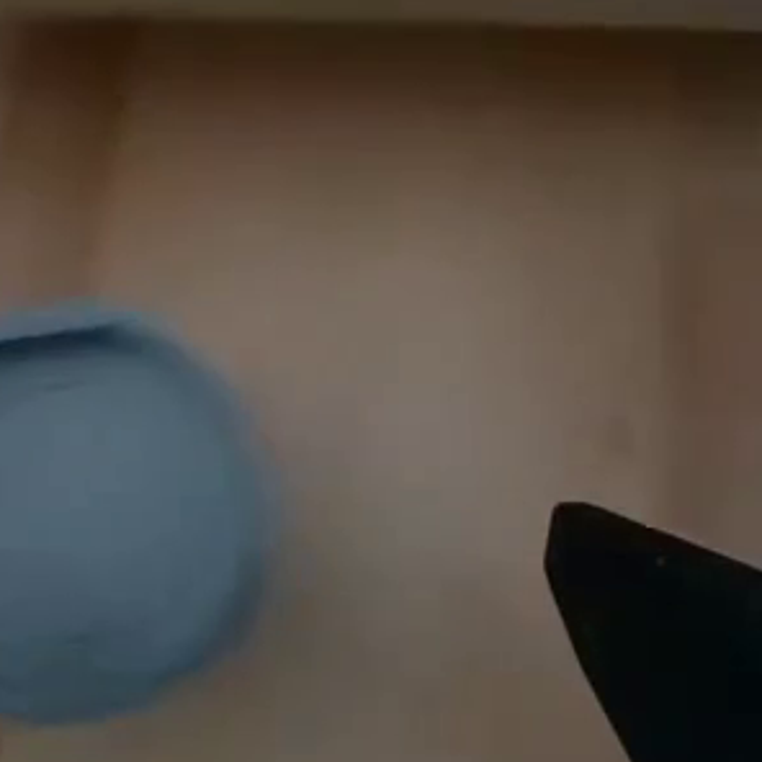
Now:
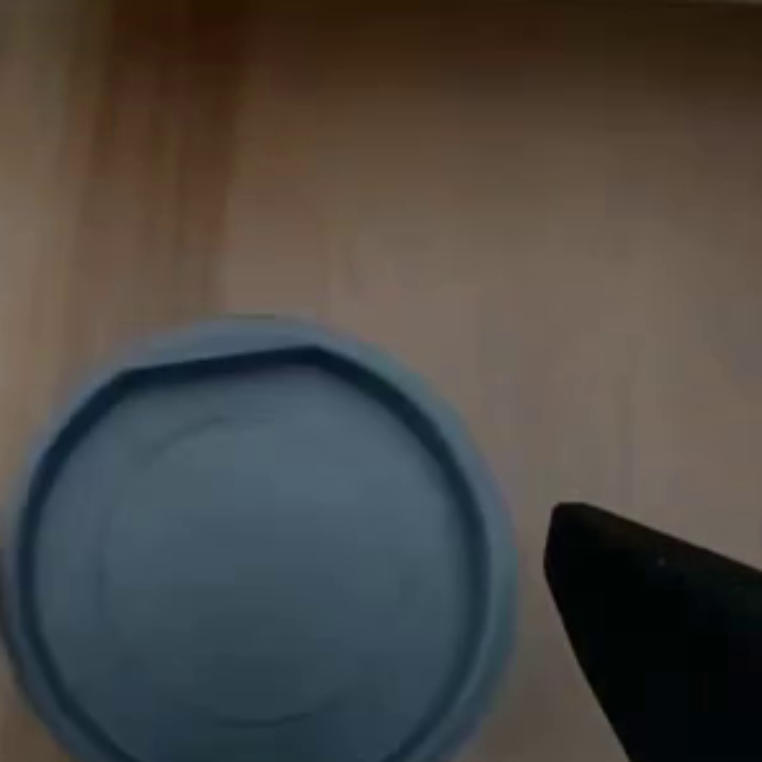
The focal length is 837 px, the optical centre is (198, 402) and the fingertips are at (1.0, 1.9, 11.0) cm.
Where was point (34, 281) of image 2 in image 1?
out of view
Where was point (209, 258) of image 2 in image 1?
[88, 256]
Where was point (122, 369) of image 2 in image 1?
out of view
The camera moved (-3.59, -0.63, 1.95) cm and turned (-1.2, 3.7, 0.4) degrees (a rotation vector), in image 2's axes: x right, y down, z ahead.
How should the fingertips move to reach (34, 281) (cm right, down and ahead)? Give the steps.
Match in image 1: out of view, so can't triangulate
Estimated depth: about 14.9 cm
Right of the camera = (x - centre x) * depth / focal length = (34 - 198) * 14.9 / 837 = -2.9 cm
Down from the camera = (y - centre y) * depth / focal length = (281 - 402) * 14.9 / 837 = -2.2 cm
From the fingertips = (right, down, depth) - fingertips = (-2.9, -2.2, 14.9) - (1.0, 1.9, 11.0) = (-3.9, -4.1, 3.9) cm
Between the fingers? no
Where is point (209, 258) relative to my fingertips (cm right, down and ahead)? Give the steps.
Match in image 1: (88, 256)
Lens distortion: small
Without the rotation = (88, 256) rotated by (1.2, -3.7, -0.4) degrees = (31, 237)
Disparity in x = 31 - 209 = -178 px
Pixels from centre = 31 - 198 = -167 px
Depth = (focal length * move right - pixels from centre * move ahead) / disparity = (837 * (-3.59) - (-167) * 1.95) / (-178) = (-3004.83 - (-325.65)) / (-178) = -2679.18 / (-178) = 15.1 cm
Right of the camera = (x - centre x) * depth / focal length = (209 - 198) * 15.1 / 837 = 0.2 cm
Down from the camera = (y - centre y) * depth / focal length = (258 - 402) * 15.1 / 837 = -2.6 cm
From the fingertips = (right, down, depth) - fingertips = (0.2, -2.6, 15.1) - (1.0, 1.9, 11.0) = (-0.8, -4.5, 4.1) cm
Between the fingers? no
